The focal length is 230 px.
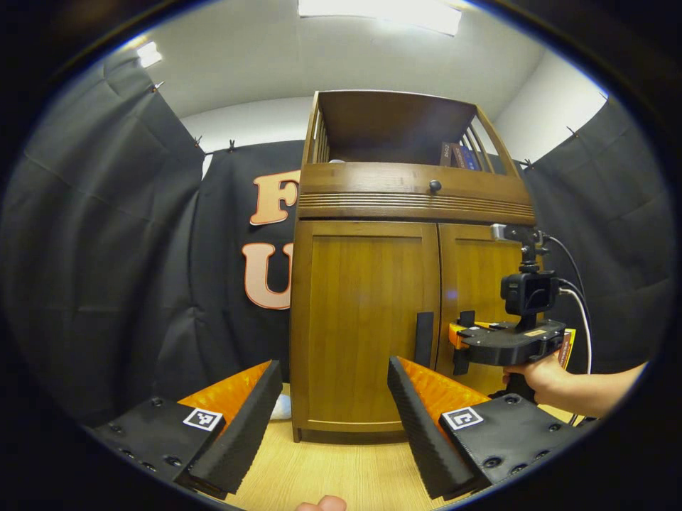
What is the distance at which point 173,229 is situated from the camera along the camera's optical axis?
80.8 cm

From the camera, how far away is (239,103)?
1900mm

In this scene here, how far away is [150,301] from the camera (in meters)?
0.63

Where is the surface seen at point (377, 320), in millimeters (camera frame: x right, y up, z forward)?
(69, -137, 404)

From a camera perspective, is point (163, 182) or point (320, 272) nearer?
point (320, 272)

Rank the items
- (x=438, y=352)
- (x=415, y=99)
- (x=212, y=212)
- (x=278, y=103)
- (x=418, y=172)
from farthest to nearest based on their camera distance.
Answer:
(x=278, y=103) > (x=212, y=212) > (x=415, y=99) > (x=418, y=172) > (x=438, y=352)

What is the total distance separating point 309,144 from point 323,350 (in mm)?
553

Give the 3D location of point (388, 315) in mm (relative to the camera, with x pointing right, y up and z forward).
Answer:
(90, -127, 405)

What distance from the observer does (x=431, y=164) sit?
89.9 cm

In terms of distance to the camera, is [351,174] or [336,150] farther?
[336,150]

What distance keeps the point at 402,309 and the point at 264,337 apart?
2.574 ft

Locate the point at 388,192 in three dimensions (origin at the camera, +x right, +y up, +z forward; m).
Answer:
(0.099, 0.149, 0.450)

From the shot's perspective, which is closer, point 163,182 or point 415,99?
point 415,99

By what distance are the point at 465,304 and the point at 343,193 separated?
35.9cm

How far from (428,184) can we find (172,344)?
3.612 ft

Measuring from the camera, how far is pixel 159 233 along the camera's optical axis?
27.87 inches

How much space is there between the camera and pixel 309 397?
38.0 centimetres

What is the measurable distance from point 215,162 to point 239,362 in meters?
1.28

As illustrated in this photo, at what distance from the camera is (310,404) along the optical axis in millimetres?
377

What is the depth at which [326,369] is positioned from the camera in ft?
1.27

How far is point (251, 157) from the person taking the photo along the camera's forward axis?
112.8 cm

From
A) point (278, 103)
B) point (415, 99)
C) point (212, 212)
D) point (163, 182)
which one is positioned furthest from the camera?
point (278, 103)

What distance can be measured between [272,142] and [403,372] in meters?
1.43
